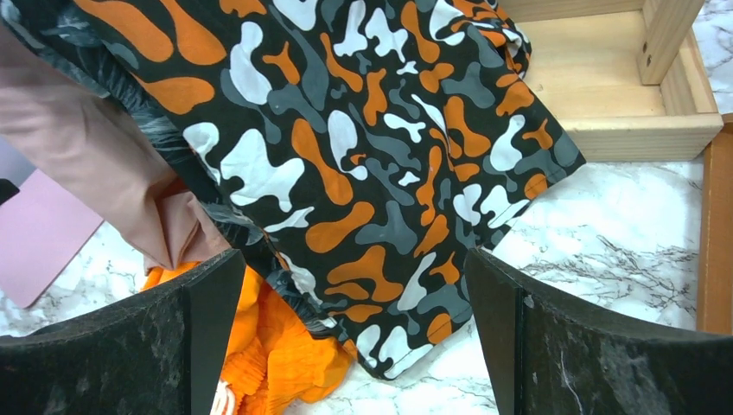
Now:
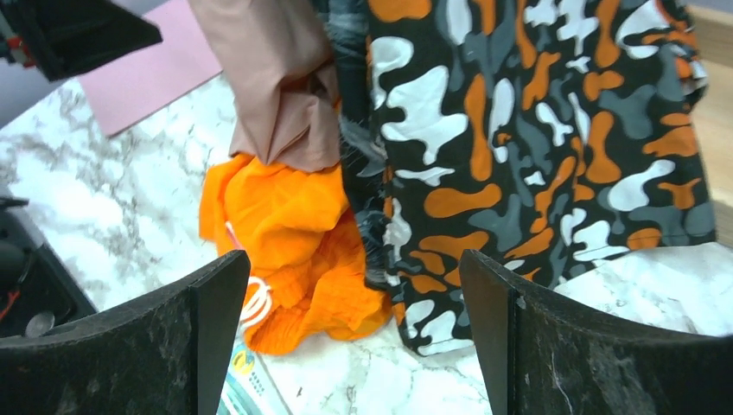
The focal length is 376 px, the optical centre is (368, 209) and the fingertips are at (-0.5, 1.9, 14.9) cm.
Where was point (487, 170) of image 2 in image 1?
[348, 192]
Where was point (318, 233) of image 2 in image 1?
[248, 310]
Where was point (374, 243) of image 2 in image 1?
[296, 297]
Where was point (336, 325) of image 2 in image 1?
[304, 389]
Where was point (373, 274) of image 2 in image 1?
[312, 325]
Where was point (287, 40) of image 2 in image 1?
[138, 155]
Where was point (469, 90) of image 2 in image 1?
[293, 136]
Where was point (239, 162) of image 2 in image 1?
[155, 277]
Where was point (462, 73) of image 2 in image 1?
[276, 126]
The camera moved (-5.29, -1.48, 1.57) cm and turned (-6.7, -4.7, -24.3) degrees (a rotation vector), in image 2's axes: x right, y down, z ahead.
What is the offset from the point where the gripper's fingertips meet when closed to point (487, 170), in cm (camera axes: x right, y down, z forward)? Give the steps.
In image 1: (348, 192)
Lens distortion: small
Without the rotation = (348, 192) rotated by (6.7, 4.7, 24.3) degrees = (396, 148)
Shift in x = 396 - 487 = -91 px
Pixels from centre = 396 - 368 = 28 px
Depth = (focal length × move right - pixels from centre × move ahead) / shift = (376 × (-5.29) - 28 × 1.57) / (-91) = (-1989.04 - 43.96) / (-91) = -2033 / (-91) = 22.3 cm
Right of the camera = (x - centre x) × depth / focal length = (487 - 368) × 22.3 / 376 = 7.1 cm
Down from the camera = (y - centre y) × depth / focal length = (170 - 209) × 22.3 / 376 = -2.3 cm
Offset = (right, down, depth) - fingertips = (7.1, -2.3, 22.3) - (-0.5, 1.9, 14.9) = (7.6, -4.2, 7.4) cm
Would the fingertips close on that exact spot? no
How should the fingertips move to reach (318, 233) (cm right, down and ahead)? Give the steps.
In image 1: (248, 310)
Lens distortion: small
Without the rotation = (248, 310) rotated by (6.7, 4.7, 24.3) degrees = (262, 214)
Shift in x = 262 - 318 = -56 px
Pixels from centre = 262 - 368 = -106 px
Depth = (focal length × move right - pixels from centre × move ahead) / shift = (376 × (-5.29) - (-106) × 1.57) / (-56) = (-1989.04 - (-166.42)) / (-56) = -1822.62 / (-56) = 32.5 cm
Right of the camera = (x - centre x) × depth / focal length = (318 - 368) × 32.5 / 376 = -4.3 cm
Down from the camera = (y - centre y) × depth / focal length = (233 - 209) × 32.5 / 376 = 2.1 cm
Offset = (right, down, depth) - fingertips = (-4.3, 2.1, 32.5) - (-0.5, 1.9, 14.9) = (-3.8, 0.2, 17.6) cm
Would the fingertips close on that exact spot? no
